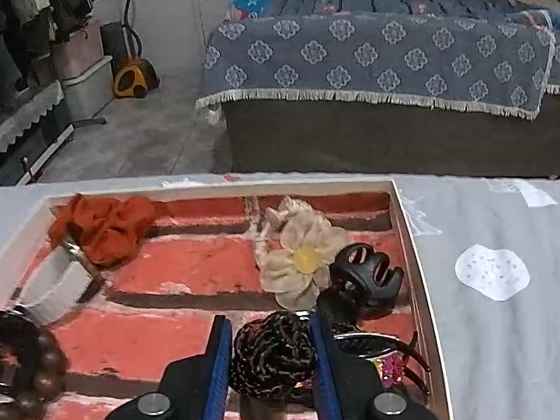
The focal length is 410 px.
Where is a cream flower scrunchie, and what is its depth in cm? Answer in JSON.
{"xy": [293, 274], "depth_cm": 27.7}
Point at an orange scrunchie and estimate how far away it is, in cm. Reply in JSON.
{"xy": [107, 229], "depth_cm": 32.6}
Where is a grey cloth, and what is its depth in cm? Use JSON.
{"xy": [519, 350], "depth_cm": 21.7}
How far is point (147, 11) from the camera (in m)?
3.031
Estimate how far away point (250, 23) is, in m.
1.277
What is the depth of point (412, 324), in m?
0.250
